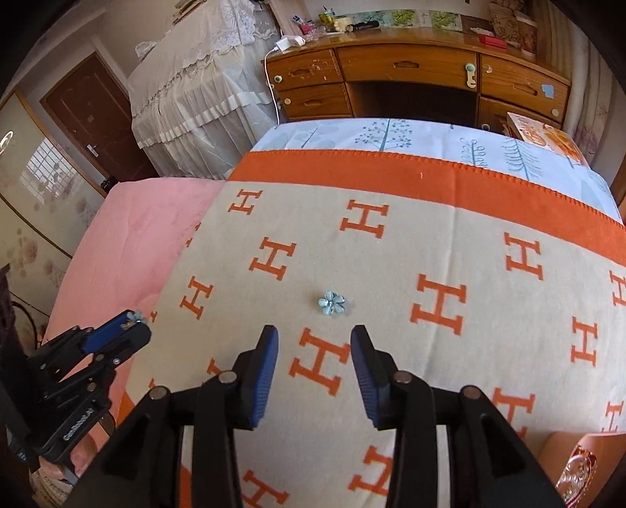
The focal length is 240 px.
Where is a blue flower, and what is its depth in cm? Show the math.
Position in the image: (331, 304)
Edges: (318, 303), (343, 303)
Apparent span = 343 - 318 = 25 px
True span ~ 2.1 cm
Depth = focal length * true span / apparent span = 240 * 2.1 / 25 = 20.2 cm
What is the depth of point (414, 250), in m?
0.207
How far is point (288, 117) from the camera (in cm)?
96.7
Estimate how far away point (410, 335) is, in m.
0.175
